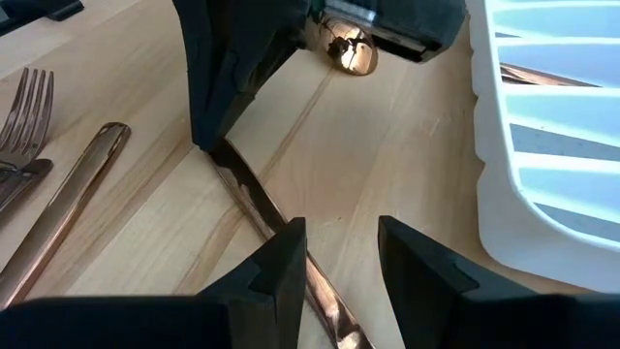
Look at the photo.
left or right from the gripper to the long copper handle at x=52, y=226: left
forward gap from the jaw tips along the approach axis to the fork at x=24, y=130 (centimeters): 6.9
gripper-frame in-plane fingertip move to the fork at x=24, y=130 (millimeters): left by 165, up by 20
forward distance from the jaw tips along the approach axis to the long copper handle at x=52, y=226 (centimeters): 2.3
